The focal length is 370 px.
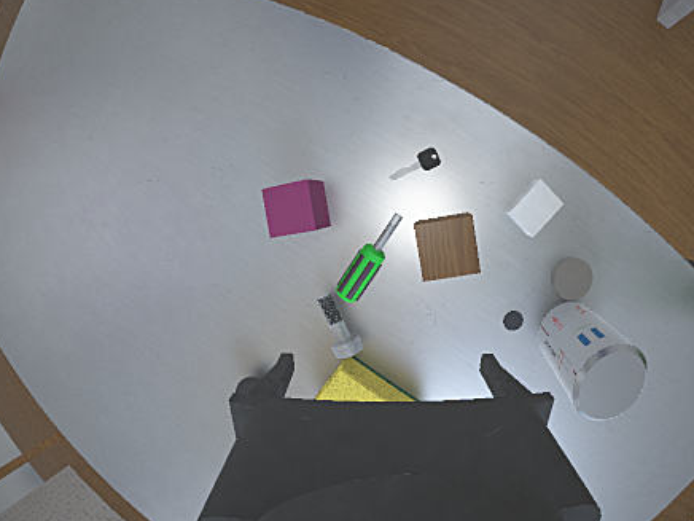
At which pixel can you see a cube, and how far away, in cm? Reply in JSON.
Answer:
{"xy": [448, 246], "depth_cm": 29.3}

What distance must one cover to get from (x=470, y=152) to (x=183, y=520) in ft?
2.559

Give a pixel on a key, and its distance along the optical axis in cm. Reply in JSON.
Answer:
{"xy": [422, 163], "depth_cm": 33.1}

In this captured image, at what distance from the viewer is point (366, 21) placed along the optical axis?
1.118 m

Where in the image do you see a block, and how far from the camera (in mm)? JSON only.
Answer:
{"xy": [534, 207], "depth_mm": 292}

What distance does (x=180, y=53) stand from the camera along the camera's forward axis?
379 millimetres

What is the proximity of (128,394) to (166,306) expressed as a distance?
20.8 centimetres

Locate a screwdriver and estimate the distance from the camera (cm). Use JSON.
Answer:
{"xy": [365, 265], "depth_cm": 33.9}

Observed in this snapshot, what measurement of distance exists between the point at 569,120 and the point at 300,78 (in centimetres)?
107.1

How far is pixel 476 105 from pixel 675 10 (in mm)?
1327

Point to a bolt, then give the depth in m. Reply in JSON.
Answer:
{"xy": [339, 330], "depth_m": 0.359}

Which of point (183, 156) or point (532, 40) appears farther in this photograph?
point (532, 40)

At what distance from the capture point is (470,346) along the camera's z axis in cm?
35.2

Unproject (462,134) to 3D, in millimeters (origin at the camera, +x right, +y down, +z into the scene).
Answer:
(108, -118, 320)

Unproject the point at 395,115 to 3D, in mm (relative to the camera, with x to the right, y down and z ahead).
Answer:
(46, -139, 332)

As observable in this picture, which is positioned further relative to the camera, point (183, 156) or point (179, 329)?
point (179, 329)

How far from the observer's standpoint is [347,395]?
35.1cm

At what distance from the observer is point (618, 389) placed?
8.13 inches

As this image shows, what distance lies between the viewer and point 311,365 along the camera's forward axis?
1.313ft

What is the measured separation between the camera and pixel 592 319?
259 mm

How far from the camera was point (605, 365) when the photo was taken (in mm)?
207

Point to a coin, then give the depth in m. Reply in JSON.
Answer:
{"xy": [513, 321], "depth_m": 0.335}
